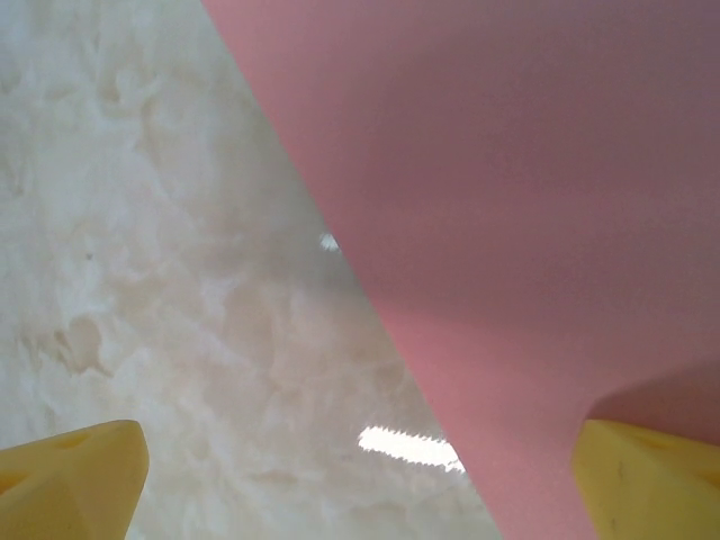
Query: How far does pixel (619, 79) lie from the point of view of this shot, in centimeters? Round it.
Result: 8 centimeters.
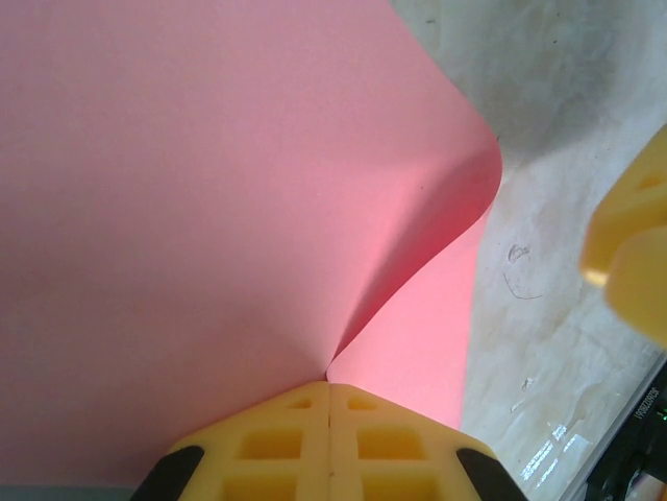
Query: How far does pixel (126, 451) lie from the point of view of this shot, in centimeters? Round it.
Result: 7 centimeters.
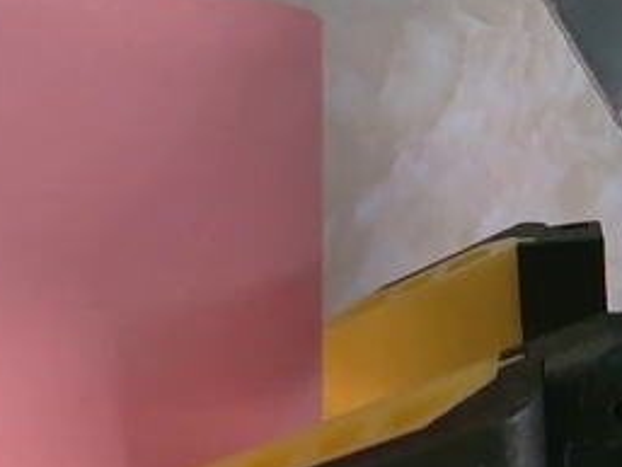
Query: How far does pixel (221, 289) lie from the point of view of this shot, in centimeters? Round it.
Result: 17 centimeters.
